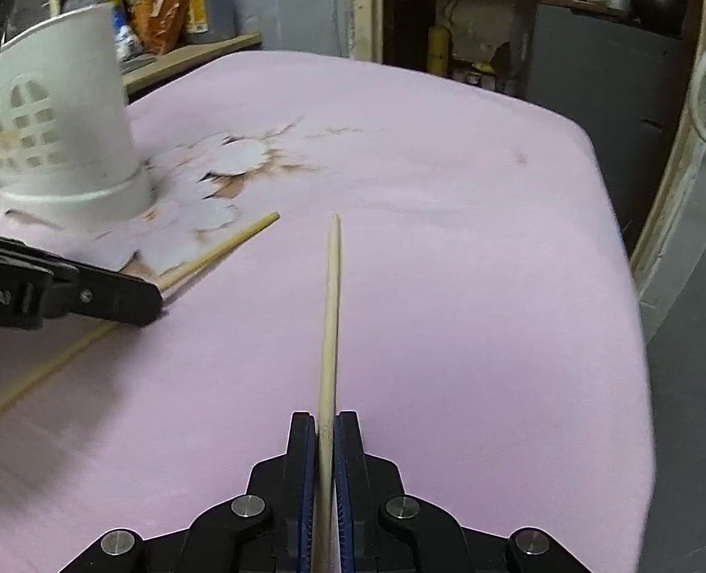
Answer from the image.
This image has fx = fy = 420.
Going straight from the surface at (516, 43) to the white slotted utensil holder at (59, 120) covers 139.1 centimetres.
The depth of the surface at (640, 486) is 10.5 centimetres.
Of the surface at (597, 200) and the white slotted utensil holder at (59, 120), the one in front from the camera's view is the white slotted utensil holder at (59, 120).
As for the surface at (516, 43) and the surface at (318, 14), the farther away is the surface at (516, 43).
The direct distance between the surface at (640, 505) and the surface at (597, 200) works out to 20.0 centimetres.
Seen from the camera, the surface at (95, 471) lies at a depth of 10.8 centimetres.
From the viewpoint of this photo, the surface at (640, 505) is 10.1 centimetres away.
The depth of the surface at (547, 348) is 14.4 centimetres.
